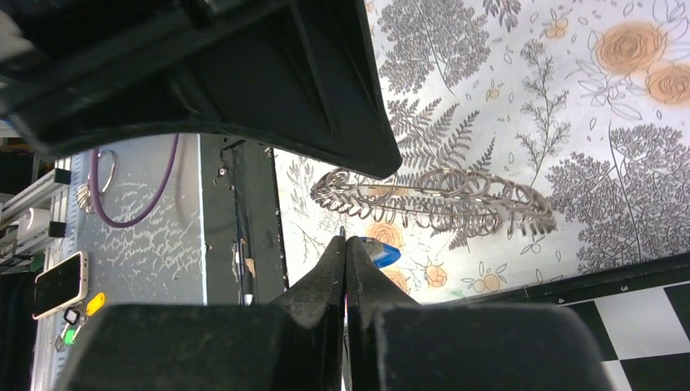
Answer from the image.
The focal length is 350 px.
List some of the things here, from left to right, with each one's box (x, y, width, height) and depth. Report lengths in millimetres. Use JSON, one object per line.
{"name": "white cup", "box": [17, 208, 33, 36], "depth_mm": 692}
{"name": "smartphone", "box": [33, 252, 56, 68], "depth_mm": 591}
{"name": "yellow key fob", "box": [86, 292, 20, 25], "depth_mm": 546}

